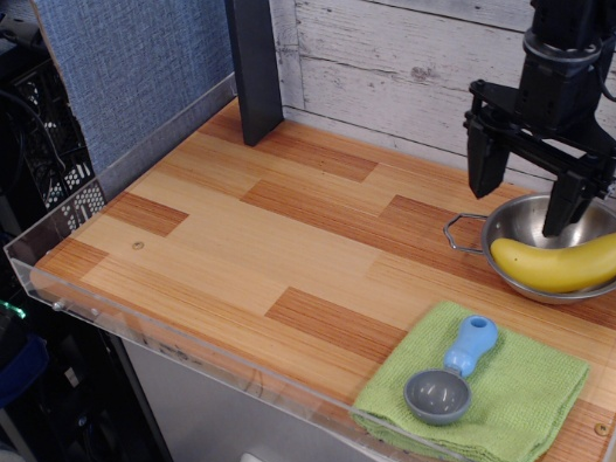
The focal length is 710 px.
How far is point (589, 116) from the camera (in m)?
0.402
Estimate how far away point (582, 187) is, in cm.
39.2
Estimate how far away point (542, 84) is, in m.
0.377
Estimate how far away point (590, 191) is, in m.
0.396
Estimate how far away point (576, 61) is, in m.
0.356
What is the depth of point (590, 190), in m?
0.396
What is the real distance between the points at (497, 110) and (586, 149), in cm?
6.6
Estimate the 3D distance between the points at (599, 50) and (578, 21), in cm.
2.4
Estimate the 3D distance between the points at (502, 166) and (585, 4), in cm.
13.1
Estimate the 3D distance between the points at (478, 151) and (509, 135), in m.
0.021
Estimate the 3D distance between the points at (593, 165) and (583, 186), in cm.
1.2
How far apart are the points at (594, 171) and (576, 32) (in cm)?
7.8
